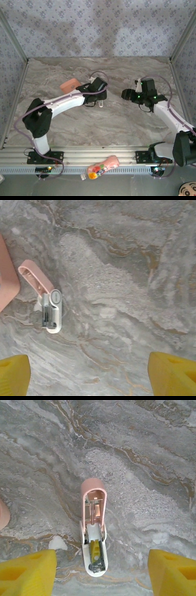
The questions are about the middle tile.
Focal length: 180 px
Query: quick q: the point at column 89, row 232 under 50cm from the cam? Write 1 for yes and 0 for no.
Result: 1
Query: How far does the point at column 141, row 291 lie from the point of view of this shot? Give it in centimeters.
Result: 22.0cm
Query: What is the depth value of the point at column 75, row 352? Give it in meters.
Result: 0.259m
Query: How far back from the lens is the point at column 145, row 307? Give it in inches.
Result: 8.5in
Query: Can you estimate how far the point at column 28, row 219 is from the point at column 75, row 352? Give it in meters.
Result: 0.271m
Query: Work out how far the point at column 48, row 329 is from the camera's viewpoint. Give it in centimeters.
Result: 28.0cm
